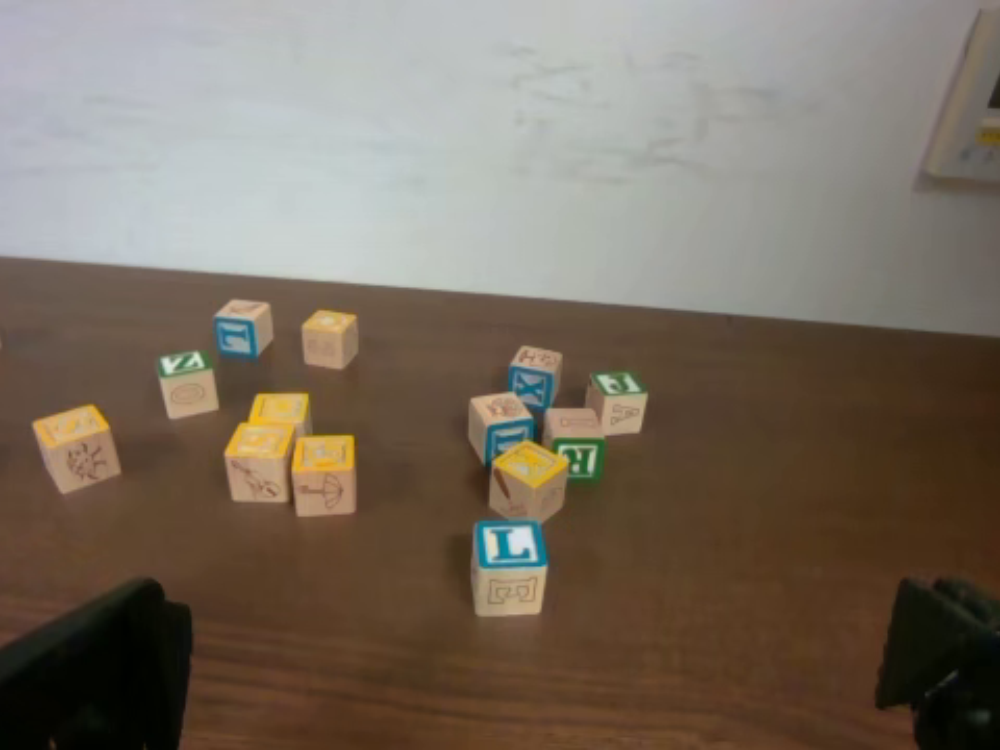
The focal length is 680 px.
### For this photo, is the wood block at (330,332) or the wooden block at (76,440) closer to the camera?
The wooden block.

